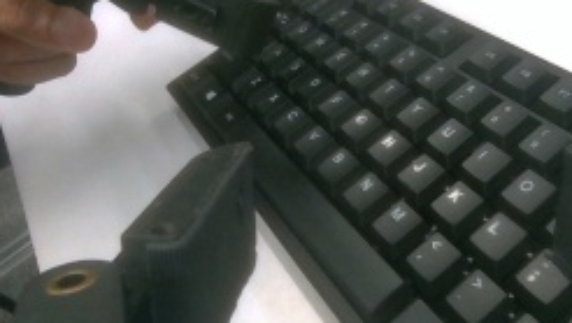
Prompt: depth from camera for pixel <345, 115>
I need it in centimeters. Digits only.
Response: 21.6

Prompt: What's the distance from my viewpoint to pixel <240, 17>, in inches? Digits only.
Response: 7.2

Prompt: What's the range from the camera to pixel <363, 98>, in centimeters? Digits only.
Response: 22.1

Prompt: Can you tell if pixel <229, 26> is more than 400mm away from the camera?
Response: nope

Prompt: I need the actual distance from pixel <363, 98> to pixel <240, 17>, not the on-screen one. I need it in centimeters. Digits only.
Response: 6.7

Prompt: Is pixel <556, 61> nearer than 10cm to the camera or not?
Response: nope

